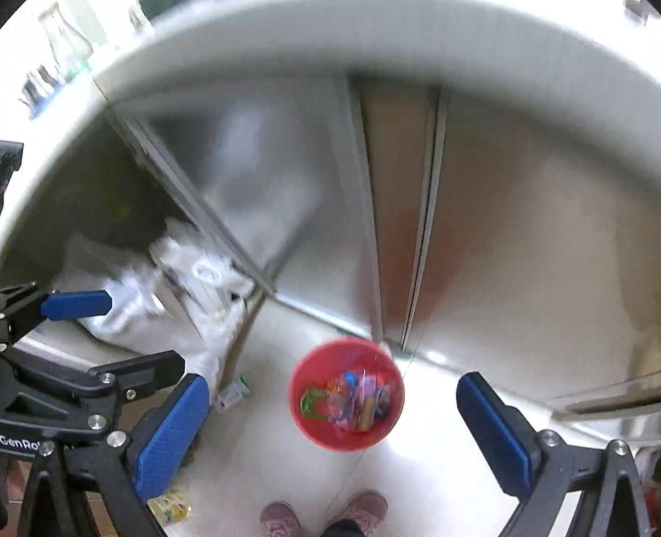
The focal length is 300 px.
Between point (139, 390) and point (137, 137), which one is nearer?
point (139, 390)

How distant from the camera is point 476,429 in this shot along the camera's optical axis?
8.4 centimetres

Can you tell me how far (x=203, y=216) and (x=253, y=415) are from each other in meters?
0.57

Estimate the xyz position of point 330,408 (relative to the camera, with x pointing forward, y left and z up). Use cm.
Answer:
(67.6, 0.0, -35.0)

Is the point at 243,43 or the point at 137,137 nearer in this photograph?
the point at 243,43

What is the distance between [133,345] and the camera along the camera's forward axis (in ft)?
1.78

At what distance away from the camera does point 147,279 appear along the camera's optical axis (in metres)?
0.54

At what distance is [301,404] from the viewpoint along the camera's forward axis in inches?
22.81

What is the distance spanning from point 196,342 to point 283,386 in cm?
27.3

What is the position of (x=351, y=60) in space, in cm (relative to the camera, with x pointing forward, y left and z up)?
(11.3, -0.9, 9.8)

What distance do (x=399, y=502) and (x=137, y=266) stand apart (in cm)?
85.6

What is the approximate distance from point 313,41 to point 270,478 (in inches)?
35.51

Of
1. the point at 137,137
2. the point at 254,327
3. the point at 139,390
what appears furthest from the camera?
the point at 254,327

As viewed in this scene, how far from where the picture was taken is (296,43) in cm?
11.4

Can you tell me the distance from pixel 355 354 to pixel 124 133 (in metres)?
0.62

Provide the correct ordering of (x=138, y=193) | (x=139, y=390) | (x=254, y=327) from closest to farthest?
(x=139, y=390) < (x=138, y=193) < (x=254, y=327)

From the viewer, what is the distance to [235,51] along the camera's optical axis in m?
0.13

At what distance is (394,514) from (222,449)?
0.53 m

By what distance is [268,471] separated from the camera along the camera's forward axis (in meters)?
0.67

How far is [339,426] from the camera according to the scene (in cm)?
65.4

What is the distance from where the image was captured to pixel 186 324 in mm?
669

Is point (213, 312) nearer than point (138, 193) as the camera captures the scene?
No

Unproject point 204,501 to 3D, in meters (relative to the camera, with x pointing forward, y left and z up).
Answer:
(0.640, 0.402, -0.717)
